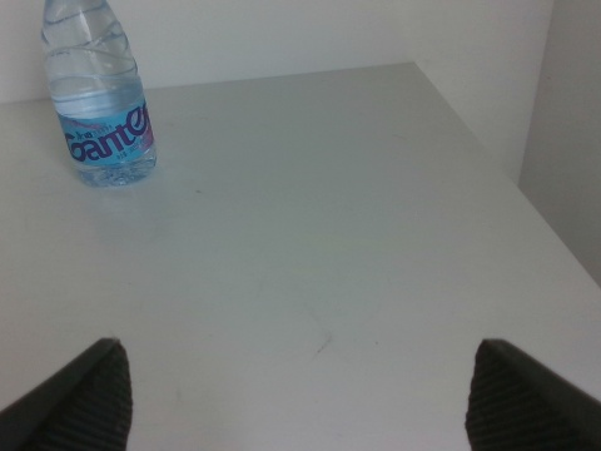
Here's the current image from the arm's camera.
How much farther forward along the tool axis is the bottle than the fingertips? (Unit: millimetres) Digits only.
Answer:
318
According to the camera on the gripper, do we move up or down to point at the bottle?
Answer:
up
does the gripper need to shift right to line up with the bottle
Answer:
no
